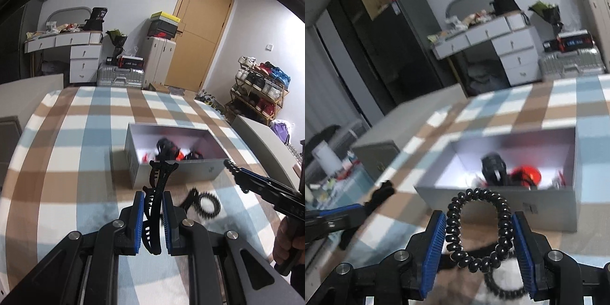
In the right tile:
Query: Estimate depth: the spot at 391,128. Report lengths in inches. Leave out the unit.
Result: 25.5
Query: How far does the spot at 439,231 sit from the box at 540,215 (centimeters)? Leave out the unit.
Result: 10.7
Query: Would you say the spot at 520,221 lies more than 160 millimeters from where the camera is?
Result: No.
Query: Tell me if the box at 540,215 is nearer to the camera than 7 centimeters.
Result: No.
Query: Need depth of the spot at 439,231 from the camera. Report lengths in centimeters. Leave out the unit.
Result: 10.0
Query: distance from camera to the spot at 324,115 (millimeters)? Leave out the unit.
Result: 2763
